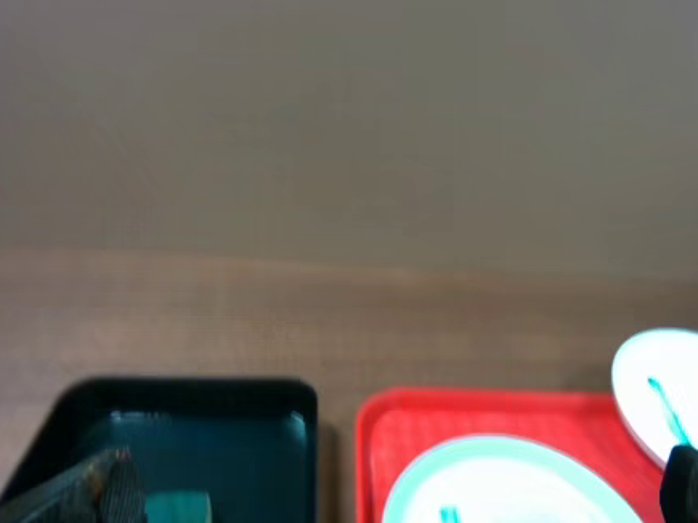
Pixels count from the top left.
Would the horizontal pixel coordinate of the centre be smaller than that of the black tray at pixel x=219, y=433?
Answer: no
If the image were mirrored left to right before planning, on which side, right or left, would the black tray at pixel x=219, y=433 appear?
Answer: right
